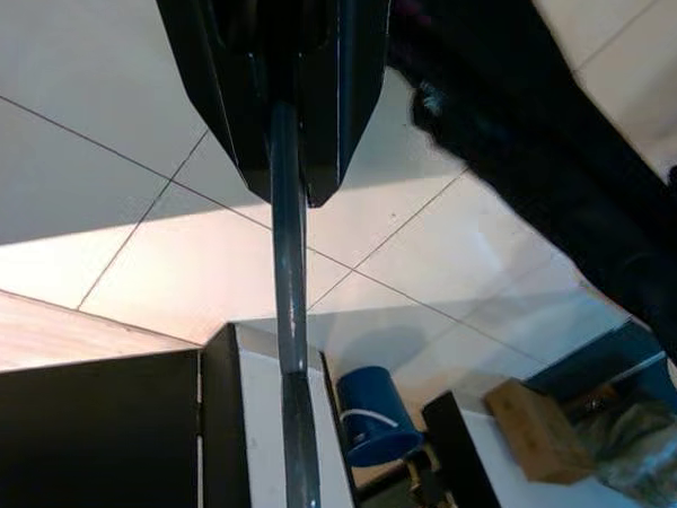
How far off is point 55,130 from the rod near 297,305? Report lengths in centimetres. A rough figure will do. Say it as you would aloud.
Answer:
eighty-nine centimetres
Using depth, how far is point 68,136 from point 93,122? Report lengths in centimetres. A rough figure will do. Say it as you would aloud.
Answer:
five centimetres
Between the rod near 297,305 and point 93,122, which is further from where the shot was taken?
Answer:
point 93,122
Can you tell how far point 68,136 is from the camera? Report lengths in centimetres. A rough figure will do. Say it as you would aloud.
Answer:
eighty centimetres
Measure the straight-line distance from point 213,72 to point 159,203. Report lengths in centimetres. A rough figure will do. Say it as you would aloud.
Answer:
ninety-four centimetres
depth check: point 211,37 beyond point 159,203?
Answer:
no
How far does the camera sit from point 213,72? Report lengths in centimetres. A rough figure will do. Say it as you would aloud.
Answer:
seven centimetres
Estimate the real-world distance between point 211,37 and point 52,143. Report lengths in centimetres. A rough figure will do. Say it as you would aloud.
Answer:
ninety centimetres
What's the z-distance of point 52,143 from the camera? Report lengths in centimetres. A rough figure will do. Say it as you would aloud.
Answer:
eighty centimetres
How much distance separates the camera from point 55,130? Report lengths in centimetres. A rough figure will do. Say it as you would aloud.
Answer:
seventy-nine centimetres
